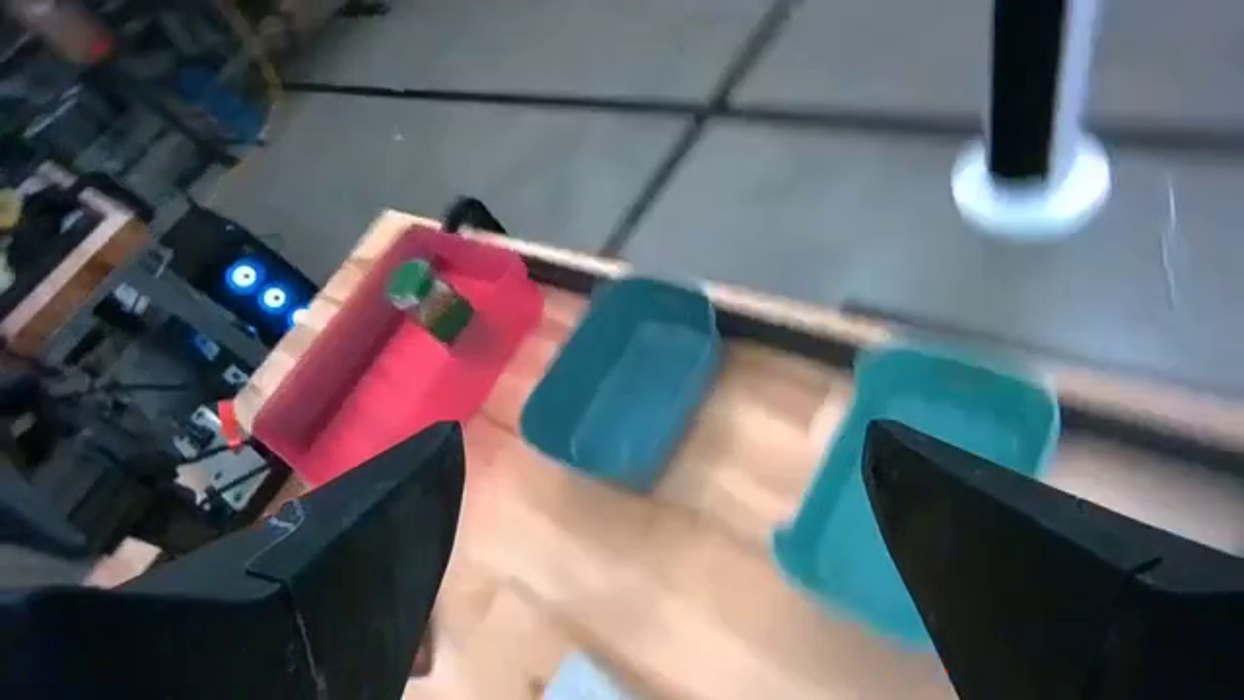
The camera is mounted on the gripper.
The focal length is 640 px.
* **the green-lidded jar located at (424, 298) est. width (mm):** 41
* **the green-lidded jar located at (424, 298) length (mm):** 73
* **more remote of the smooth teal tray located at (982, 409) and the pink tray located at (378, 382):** pink tray
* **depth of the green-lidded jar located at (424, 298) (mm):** 529
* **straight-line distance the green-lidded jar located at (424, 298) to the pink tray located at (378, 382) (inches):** 6.4
